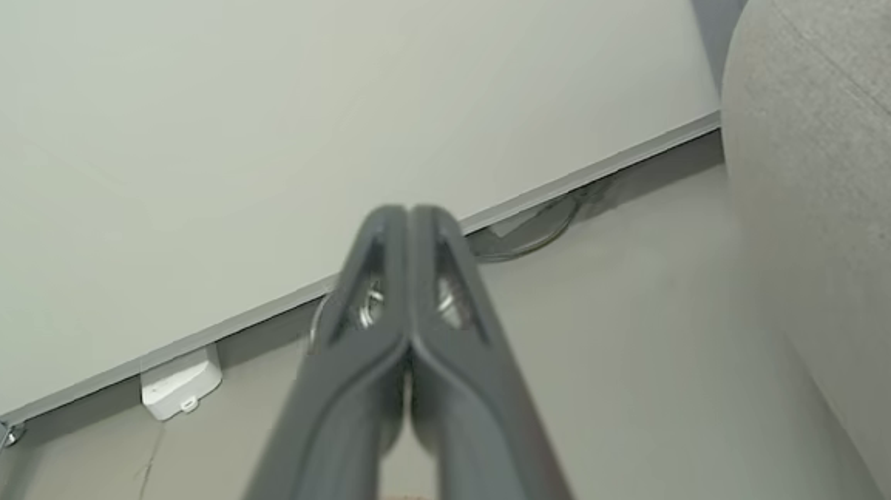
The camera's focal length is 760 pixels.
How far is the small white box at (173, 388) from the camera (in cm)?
88.8
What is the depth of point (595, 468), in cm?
60.8
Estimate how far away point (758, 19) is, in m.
0.42
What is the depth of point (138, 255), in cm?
80.0
